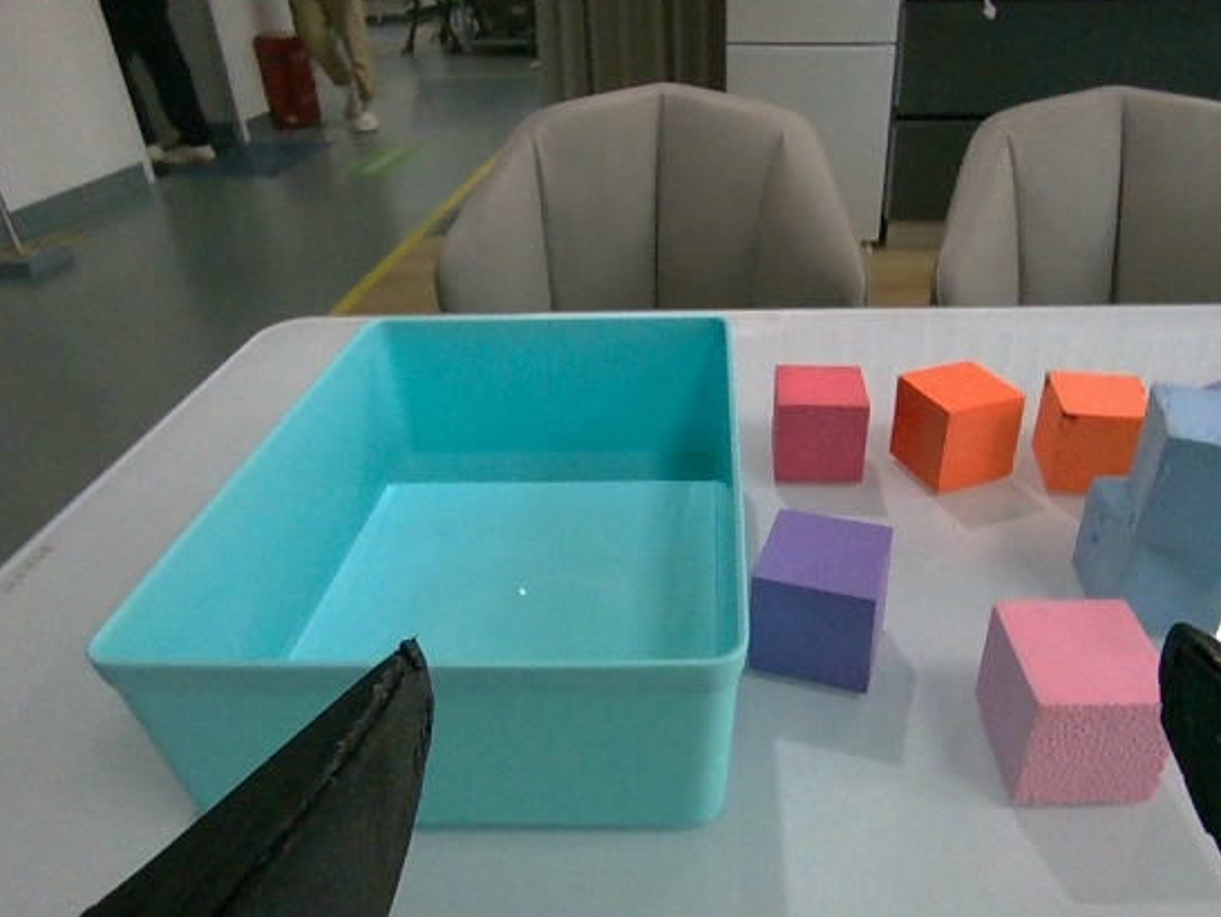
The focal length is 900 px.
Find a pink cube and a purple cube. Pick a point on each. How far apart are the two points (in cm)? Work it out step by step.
Pink cube: pixel (1067, 696), depth: about 34.5 cm
Purple cube: pixel (819, 598), depth: about 40.7 cm
Difference in the image plane: about 9.2 cm
Depth difference = 40.7 - 34.5 = 6.2 cm
Distance = sqrt(difference in the image plane^2 + depth difference^2) = sqrt(9.2^2 + 6.2^2) = 11.1 cm
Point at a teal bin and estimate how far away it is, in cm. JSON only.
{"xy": [569, 748], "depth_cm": 33.4}
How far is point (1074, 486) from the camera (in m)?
0.577
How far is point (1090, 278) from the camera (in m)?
1.050
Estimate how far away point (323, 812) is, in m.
0.075
